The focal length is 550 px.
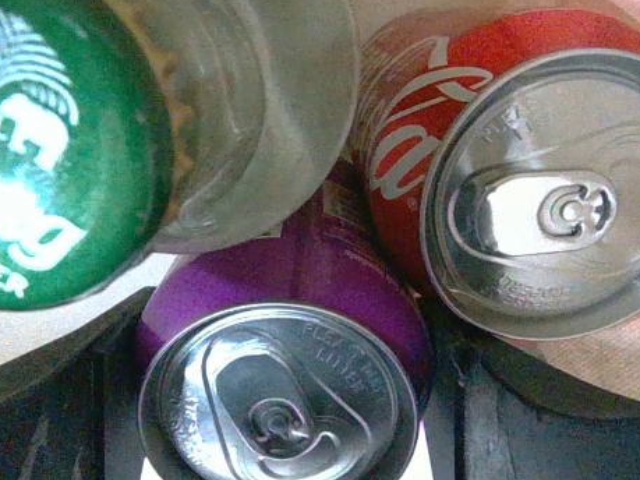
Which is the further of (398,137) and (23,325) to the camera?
(23,325)

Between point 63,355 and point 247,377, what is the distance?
1.35 inches

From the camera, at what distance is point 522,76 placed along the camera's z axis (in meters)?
0.093

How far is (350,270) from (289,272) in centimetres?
1.2

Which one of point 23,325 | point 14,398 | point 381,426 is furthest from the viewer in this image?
point 23,325

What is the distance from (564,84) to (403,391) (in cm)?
6.0

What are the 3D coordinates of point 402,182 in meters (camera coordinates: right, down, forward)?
(0.016, -0.011, 0.107)

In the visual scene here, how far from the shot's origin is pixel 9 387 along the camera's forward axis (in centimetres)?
8.1

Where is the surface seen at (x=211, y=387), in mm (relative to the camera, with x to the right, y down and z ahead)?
(-20, 27, 100)

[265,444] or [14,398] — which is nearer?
[14,398]

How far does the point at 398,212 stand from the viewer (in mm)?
108

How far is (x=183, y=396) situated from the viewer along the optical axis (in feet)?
0.296

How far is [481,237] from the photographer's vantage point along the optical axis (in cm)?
10.1

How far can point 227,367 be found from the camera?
0.325ft

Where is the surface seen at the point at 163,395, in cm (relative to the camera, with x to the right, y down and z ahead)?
(-2.2, 2.2, 7.8)

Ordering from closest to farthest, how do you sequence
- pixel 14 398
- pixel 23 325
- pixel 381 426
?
1. pixel 14 398
2. pixel 381 426
3. pixel 23 325

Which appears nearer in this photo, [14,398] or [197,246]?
[14,398]

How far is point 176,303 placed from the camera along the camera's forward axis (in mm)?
104

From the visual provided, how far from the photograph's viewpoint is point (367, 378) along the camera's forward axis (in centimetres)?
10.0

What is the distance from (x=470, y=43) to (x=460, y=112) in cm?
1.9

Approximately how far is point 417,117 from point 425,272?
1.19 inches

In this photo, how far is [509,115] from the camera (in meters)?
0.095

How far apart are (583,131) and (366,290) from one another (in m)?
0.049
